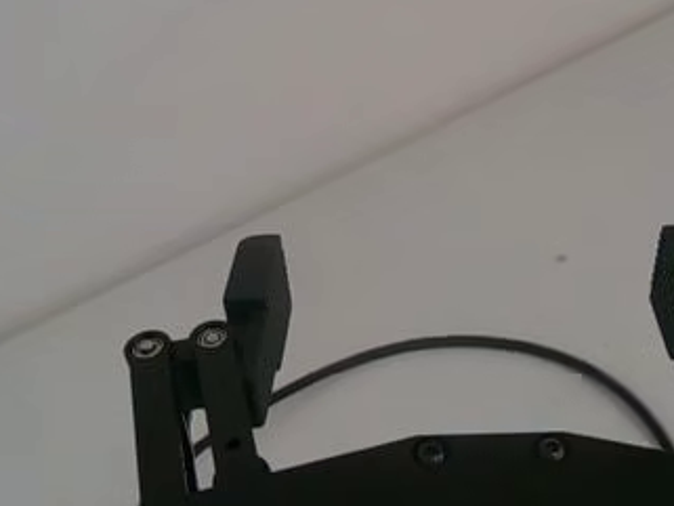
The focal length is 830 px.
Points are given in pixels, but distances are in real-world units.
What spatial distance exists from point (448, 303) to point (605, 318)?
8.0cm

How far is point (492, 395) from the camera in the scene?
0.359 metres

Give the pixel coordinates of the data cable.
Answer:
(471, 343)

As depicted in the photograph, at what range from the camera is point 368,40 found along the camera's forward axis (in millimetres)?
487

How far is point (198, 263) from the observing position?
0.493 metres

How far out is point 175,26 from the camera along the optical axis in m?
0.434

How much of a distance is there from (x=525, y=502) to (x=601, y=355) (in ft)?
0.866

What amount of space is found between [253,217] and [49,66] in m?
0.145

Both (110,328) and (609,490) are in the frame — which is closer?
(609,490)

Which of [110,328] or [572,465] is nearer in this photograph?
[572,465]

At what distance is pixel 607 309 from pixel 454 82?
21.0 cm

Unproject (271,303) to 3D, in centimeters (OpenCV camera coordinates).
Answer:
(-1.2, 0.9, 16.2)

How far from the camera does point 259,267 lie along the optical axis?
166 mm

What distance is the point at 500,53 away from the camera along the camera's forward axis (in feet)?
1.753

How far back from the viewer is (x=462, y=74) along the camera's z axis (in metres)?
0.525

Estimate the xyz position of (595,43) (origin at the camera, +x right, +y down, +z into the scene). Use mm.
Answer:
(187, -152, 573)

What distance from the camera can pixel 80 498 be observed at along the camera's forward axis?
38.1 centimetres

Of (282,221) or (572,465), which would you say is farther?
(282,221)
